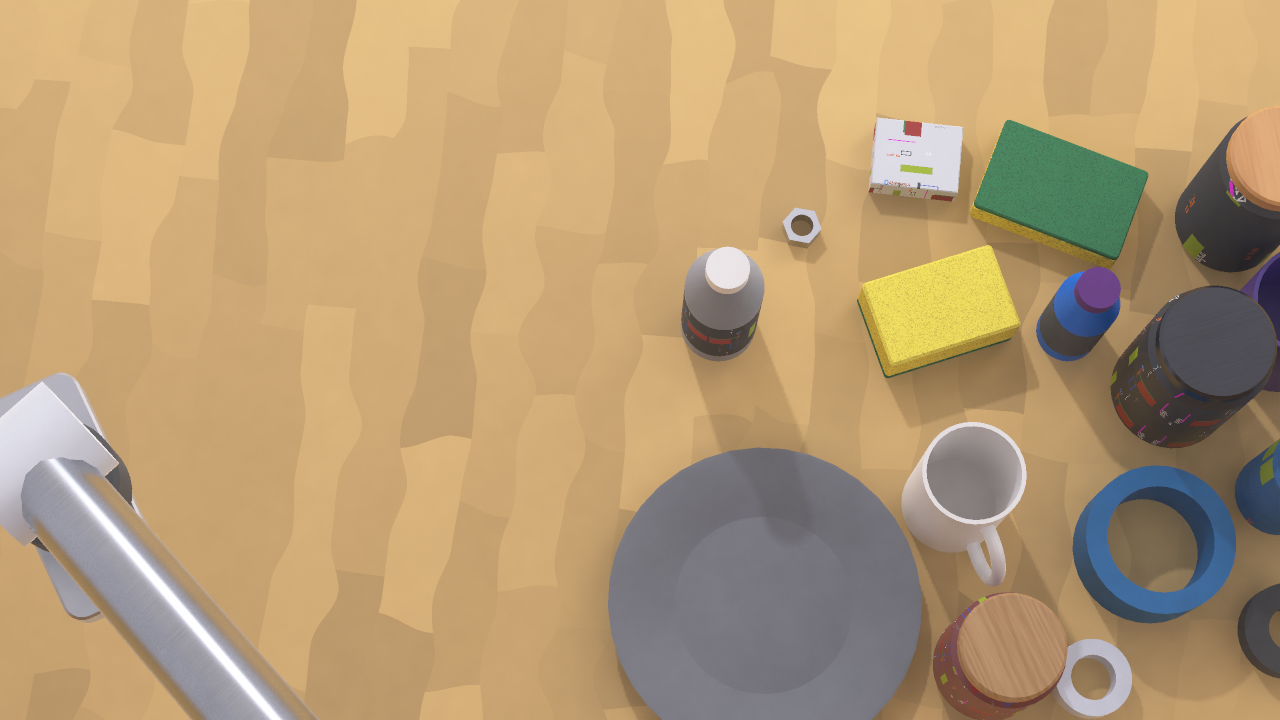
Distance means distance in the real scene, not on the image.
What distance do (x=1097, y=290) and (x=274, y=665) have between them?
639mm

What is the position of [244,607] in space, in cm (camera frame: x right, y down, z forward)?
(-28.4, 17.8, 160.9)

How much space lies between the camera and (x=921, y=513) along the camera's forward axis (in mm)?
1567

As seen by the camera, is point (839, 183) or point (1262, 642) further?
point (839, 183)

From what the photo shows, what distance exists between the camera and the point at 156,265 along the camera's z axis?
1.67m

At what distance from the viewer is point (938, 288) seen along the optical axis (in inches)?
64.34

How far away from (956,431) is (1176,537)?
210 mm

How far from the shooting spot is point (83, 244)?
1.68 metres

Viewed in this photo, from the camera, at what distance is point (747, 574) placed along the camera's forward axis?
5.301ft

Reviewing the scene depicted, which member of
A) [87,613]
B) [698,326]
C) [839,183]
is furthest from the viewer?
[839,183]

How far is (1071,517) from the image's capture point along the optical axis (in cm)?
163.3

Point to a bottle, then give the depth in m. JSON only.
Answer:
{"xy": [721, 304], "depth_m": 1.547}

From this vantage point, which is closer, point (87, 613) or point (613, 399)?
point (87, 613)

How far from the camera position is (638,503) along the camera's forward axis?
1632mm

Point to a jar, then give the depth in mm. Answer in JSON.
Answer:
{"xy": [1194, 366], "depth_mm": 1513}

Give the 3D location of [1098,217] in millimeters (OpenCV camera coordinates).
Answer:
(340, -106, 1662)

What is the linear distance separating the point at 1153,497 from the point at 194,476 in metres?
0.70

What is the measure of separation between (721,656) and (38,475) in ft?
2.10

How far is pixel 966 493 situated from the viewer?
1633 millimetres
